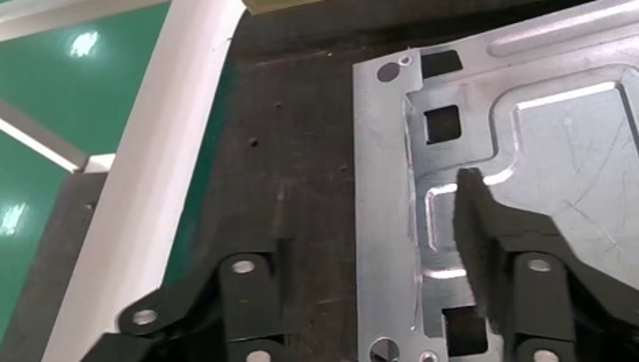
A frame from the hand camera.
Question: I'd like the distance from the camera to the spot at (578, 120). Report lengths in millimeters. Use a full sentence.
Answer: The spot at (578, 120) lies at roughly 194 millimeters from the camera.

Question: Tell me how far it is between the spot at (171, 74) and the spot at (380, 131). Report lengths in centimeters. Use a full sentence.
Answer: From the spot at (171, 74) to the spot at (380, 131) it is 19.2 centimeters.

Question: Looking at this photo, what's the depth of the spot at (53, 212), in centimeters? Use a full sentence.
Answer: The spot at (53, 212) has a depth from the camera of 104.7 centimeters.

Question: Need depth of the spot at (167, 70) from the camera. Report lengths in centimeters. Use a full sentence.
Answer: Along the camera's viewing axis, the spot at (167, 70) is 37.3 centimeters out.

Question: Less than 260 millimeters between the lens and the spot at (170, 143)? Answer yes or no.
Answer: no

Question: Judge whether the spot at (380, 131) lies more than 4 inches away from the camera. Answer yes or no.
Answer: yes

